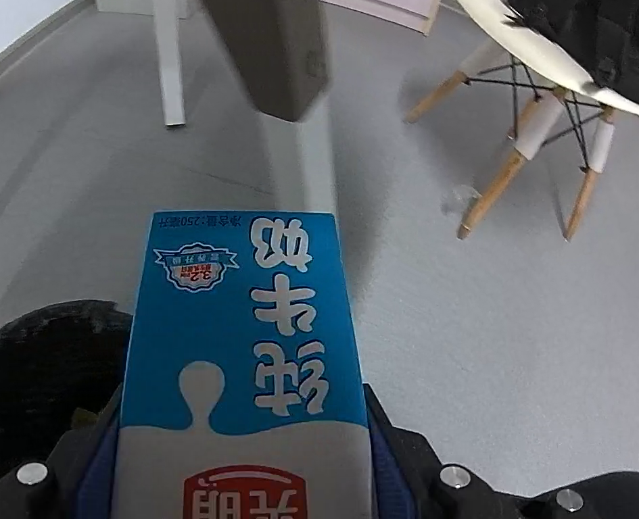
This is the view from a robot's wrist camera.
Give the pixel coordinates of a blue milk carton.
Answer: (245, 378)
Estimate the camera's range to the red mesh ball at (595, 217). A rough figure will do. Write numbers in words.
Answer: not in the image
